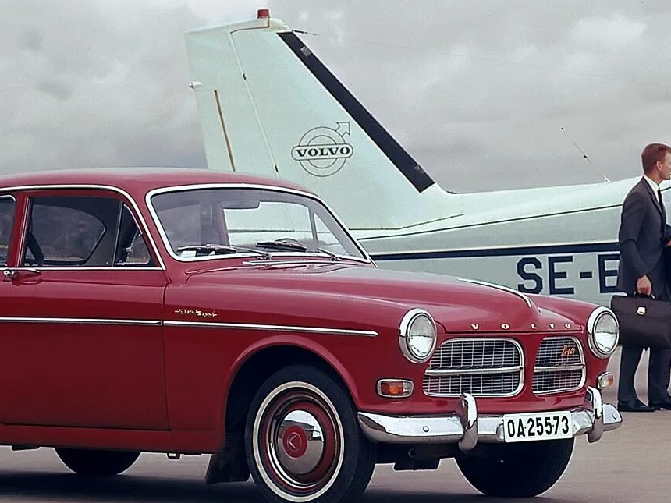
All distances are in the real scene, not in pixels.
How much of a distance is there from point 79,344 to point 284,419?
123 centimetres

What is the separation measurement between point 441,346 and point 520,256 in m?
10.1

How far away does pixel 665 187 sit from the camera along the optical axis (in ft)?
59.8

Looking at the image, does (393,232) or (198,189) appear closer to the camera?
(198,189)

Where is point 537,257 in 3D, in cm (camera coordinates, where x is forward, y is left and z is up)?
(1861, -199, -6)

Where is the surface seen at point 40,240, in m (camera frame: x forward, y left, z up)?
(9.94, 1.57, 0.06)

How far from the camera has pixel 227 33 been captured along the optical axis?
20.9m

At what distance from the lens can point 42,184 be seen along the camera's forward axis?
1003 centimetres

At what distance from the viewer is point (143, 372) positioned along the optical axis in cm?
927

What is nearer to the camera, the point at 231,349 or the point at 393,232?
the point at 231,349

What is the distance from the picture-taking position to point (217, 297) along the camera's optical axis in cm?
911

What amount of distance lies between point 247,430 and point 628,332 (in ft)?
22.1

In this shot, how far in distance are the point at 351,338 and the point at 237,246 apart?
49.4 inches

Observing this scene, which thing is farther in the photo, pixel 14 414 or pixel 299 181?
pixel 299 181

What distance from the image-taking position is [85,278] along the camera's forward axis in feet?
31.5

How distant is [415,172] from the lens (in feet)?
68.1

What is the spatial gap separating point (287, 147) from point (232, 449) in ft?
39.7

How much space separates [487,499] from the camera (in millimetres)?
9806

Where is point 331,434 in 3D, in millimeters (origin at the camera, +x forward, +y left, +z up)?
(8747, 18, -850)

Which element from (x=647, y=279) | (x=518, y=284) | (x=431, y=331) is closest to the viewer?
(x=431, y=331)

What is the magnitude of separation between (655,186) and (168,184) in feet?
23.7

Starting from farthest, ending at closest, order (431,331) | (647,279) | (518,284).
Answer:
(518,284)
(647,279)
(431,331)

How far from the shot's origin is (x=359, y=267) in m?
9.86
